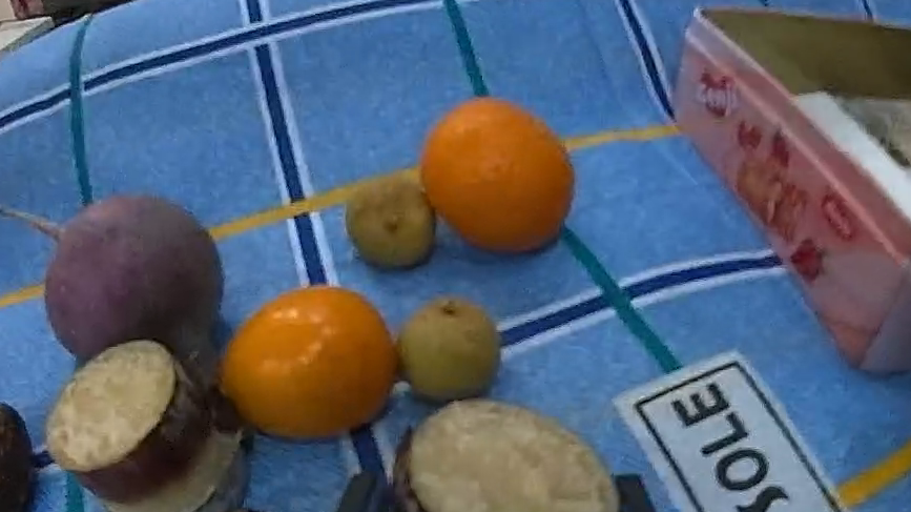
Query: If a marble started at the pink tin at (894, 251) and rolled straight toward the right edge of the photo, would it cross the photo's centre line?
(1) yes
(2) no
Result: 2
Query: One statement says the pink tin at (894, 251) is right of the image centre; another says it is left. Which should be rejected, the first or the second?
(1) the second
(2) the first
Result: 1
